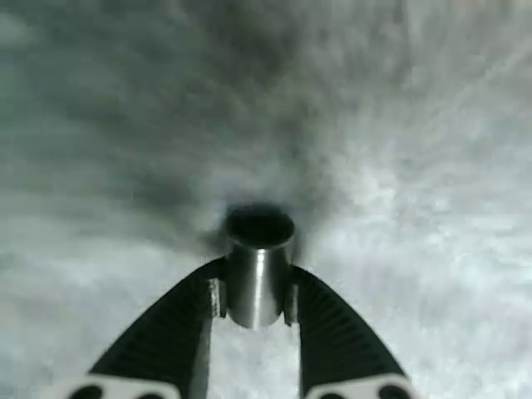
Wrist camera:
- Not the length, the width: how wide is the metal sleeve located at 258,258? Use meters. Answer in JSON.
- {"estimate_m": 0.020}
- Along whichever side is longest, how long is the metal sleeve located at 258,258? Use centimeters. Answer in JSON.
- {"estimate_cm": 4.0}
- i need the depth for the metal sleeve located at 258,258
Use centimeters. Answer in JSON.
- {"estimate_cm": 10.7}
